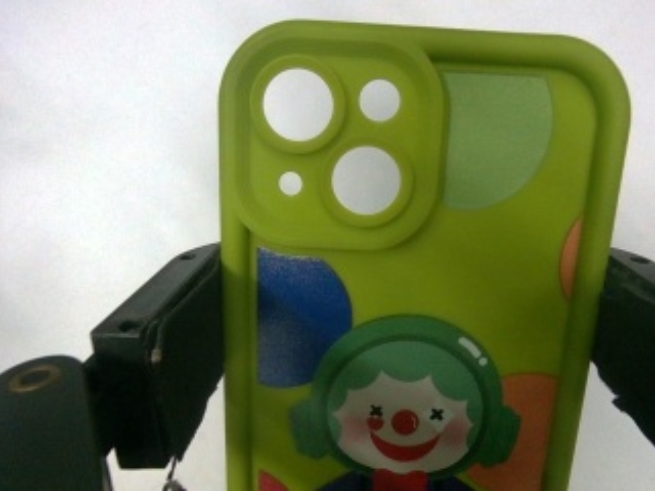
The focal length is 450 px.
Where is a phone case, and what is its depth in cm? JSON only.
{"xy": [422, 150], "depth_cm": 7.4}
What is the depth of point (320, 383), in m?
0.084
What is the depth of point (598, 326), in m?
0.081
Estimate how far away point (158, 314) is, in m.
0.065
